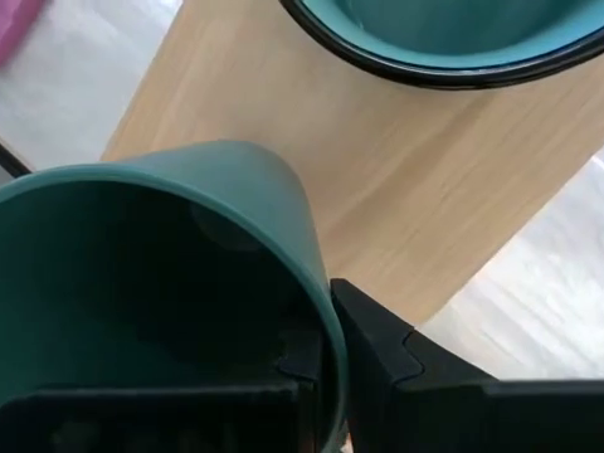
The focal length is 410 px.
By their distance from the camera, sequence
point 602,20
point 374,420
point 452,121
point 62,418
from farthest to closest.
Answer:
1. point 452,121
2. point 602,20
3. point 374,420
4. point 62,418

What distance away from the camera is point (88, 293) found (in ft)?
0.423

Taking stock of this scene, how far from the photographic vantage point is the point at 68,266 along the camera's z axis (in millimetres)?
122

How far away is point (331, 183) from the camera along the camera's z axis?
0.207 metres

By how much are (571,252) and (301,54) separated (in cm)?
27.0

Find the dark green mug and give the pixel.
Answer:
[135,302]

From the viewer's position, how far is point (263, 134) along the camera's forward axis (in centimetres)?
21.0

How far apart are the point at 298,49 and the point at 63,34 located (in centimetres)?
30.6

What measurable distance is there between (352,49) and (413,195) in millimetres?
114

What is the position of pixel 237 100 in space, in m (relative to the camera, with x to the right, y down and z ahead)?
(-0.033, -0.064, 0.207)

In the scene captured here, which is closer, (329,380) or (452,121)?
(329,380)

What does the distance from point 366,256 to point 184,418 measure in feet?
0.597

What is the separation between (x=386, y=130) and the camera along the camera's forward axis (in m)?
0.195

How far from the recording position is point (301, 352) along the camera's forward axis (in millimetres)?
67

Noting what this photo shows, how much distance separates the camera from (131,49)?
1.215ft

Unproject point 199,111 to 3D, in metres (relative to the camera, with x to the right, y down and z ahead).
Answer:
(-0.053, -0.060, 0.212)

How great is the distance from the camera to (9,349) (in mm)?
100

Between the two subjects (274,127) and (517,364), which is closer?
(274,127)
